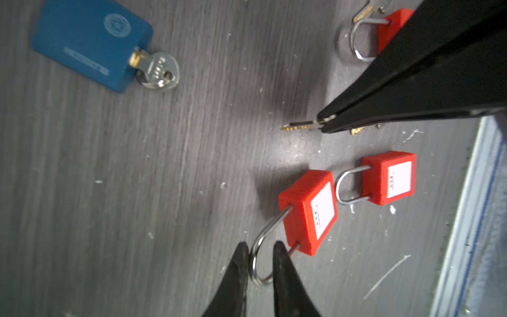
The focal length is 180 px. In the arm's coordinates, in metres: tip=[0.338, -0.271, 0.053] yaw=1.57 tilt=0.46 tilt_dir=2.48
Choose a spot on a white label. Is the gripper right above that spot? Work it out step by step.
White label: pixel (400, 171)
Going straight down, the gripper lands at: (242, 217)
Offset right in the picture ≈ 0.141 m
Offset up in the picture ≈ 0.027 m
Picture right, in the arm's axes = (cos(yaw), sin(yaw)) = (cos(1.57), sin(1.57)) = (0.001, 1.000)
Picture up, in the arm's axes = (-sin(yaw), cos(yaw)) = (-1.000, 0.001)
Move = offset right × picture right + offset up × picture up = 0.141 × (0.001, 1.000) + 0.027 × (-1.000, 0.001) = (-0.027, 0.141) m
Target = tip + move = (0.338, -0.271) + (-0.027, 0.141) = (0.311, -0.130) m
Length of the move = √((-0.027)² + 0.141²) = 0.144 m
Lined up (within 0.02 m)? 0.144 ≥ 0.02, so no
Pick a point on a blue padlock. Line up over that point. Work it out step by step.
Blue padlock: pixel (88, 34)
Going straight down, the gripper lands at: (242, 217)
Offset right in the picture ≈ -0.076 m
Offset up in the picture ≈ 0.103 m
Picture right, in the arm's axes = (cos(yaw), sin(yaw)) = (cos(1.57), sin(1.57)) = (0.001, 1.000)
Picture up, in the arm's axes = (-sin(yaw), cos(yaw)) = (-1.000, 0.001)
Move = offset right × picture right + offset up × picture up = -0.076 × (0.001, 1.000) + 0.103 × (-1.000, 0.001) = (-0.103, -0.076) m
Target = tip + move = (0.338, -0.271) + (-0.103, -0.076) = (0.235, -0.347) m
Length of the move = √((-0.103)² + (-0.076)²) = 0.128 m
Lined up before moving (within 0.02 m)? 0.128 ≥ 0.02, so no
